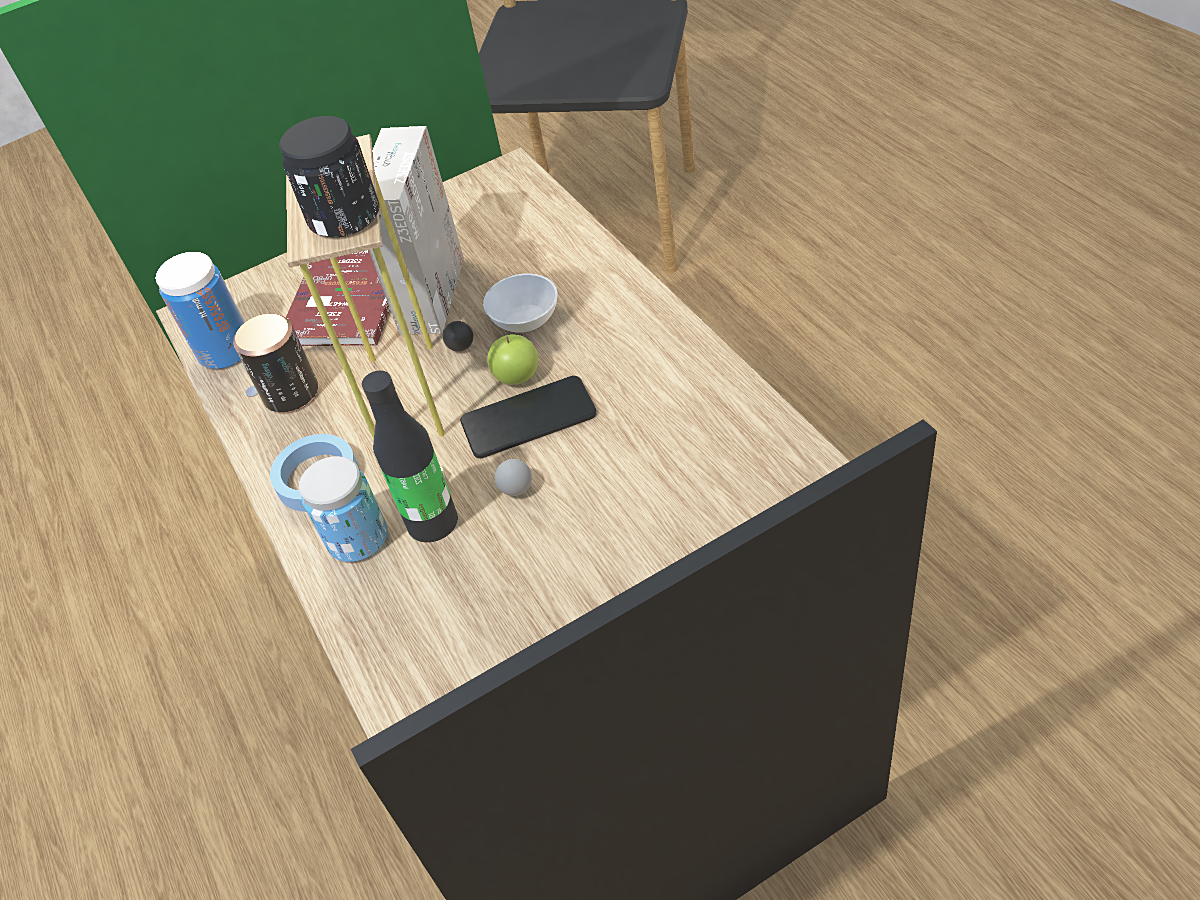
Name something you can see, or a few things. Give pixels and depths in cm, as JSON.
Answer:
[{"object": "bowl", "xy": [521, 302], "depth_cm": 152.2}, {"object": "can", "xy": [276, 363], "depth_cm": 138.5}]

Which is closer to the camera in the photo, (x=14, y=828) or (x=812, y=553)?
(x=812, y=553)

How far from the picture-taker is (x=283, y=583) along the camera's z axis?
216.8 centimetres

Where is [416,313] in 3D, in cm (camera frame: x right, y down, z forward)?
(-23.4, -17.4, 144.8)

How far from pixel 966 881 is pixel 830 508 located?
0.853 meters

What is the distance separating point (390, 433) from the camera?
116.1 centimetres

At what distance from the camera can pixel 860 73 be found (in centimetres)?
304.5

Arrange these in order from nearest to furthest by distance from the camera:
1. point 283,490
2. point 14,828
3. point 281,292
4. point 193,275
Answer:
1. point 283,490
2. point 193,275
3. point 281,292
4. point 14,828

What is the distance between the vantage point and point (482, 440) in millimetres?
1363

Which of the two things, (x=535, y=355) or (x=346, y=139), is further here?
(x=535, y=355)

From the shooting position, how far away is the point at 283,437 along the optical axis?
4.666ft

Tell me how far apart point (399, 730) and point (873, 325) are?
170.7 centimetres

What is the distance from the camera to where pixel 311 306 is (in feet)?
5.118

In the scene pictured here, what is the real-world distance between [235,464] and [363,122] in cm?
63.3

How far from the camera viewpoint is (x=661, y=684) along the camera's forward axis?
44.73 inches

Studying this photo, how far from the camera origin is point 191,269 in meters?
1.434

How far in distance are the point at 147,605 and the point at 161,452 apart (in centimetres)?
40.6

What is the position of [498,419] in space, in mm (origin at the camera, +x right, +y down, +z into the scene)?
(-124, -37, 1382)
